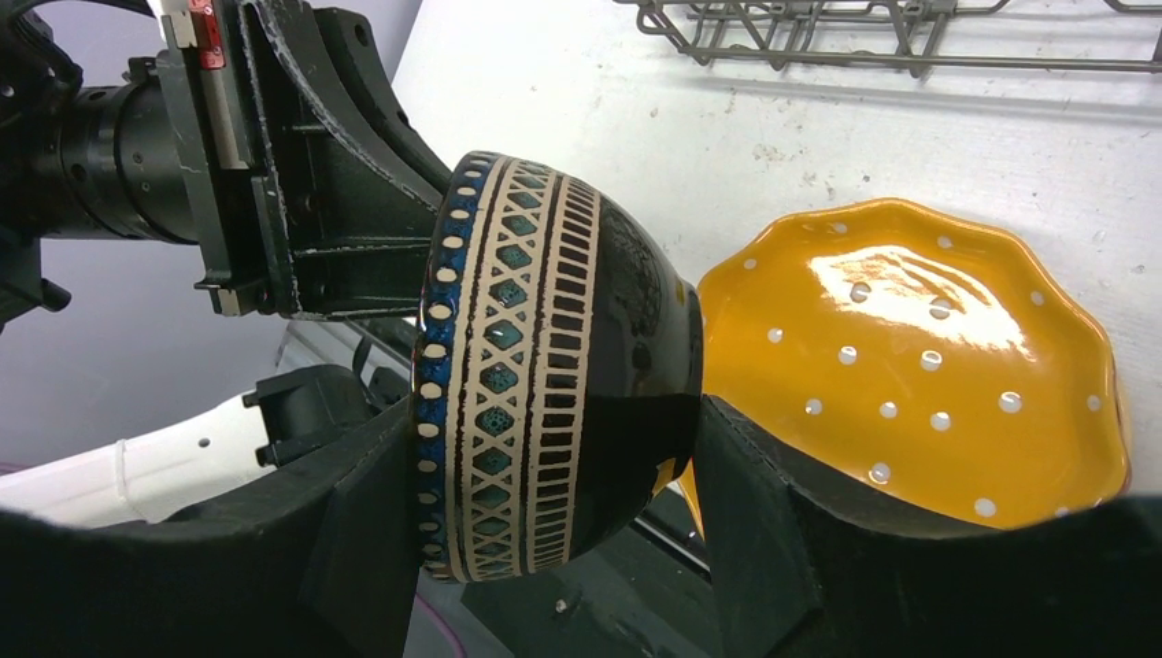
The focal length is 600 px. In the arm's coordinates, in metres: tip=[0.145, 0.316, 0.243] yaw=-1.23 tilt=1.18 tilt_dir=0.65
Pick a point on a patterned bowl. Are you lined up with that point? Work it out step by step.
Patterned bowl: at (558, 355)
Where the gripper would land, going straight down: (822, 428)
Offset right in the image ≈ 0.023 m (measured in the arm's xy plane; from this camera angle, the point appears left of the landing spot)
Offset up in the image ≈ 0.006 m
Image right, in the arm's axes = (cos(yaw), sin(yaw)) = (cos(-1.23), sin(-1.23)) = (0.334, -0.942)
Image up, in the arm's axes = (-sin(yaw), cos(yaw)) = (0.942, 0.334)
Move = offset right * image right + offset up * image up = 0.023 * (0.334, -0.942) + 0.006 * (0.942, 0.334) = (0.013, -0.020) m
Goal = tip + move = (0.145, 0.316) + (0.013, -0.020) = (0.158, 0.296) m
Length of the move = sqrt(0.013^2 + (-0.020)^2) = 0.024 m
Lined up (within 0.02 m)? 0.024 >= 0.02, so no
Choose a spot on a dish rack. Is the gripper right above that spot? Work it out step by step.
Dish rack: at (715, 30)
Where the gripper would land, going straight down: (822, 428)
Offset right in the image ≈ -0.048 m
Offset up in the image ≈ 0.279 m
Image right, in the arm's axes = (cos(yaw), sin(yaw)) = (cos(-1.23), sin(-1.23)) = (0.334, -0.942)
Image up, in the arm's axes = (-sin(yaw), cos(yaw)) = (0.942, 0.334)
Move = offset right * image right + offset up * image up = -0.048 * (0.334, -0.942) + 0.279 * (0.942, 0.334) = (0.247, 0.138) m
Goal = tip + move = (0.145, 0.316) + (0.247, 0.138) = (0.392, 0.454) m
Length of the move = sqrt(0.247^2 + 0.138^2) = 0.283 m
Lined up (within 0.02 m)? 0.283 >= 0.02, so no
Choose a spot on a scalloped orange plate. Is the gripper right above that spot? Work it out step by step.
Scalloped orange plate: at (906, 350)
Where the gripper would land, going straight down: (822, 428)
Offset right in the image ≈ 0.053 m
Offset up in the image ≈ 0.033 m
Image right, in the arm's axes = (cos(yaw), sin(yaw)) = (cos(-1.23), sin(-1.23)) = (0.334, -0.942)
Image up, in the arm's axes = (-sin(yaw), cos(yaw)) = (0.942, 0.334)
Move = offset right * image right + offset up * image up = 0.053 * (0.334, -0.942) + 0.033 * (0.942, 0.334) = (0.049, -0.039) m
Goal = tip + move = (0.145, 0.316) + (0.049, -0.039) = (0.194, 0.277) m
Length of the move = sqrt(0.049^2 + (-0.039)^2) = 0.063 m
Lined up (within 0.02 m)? 0.063 >= 0.02, so no
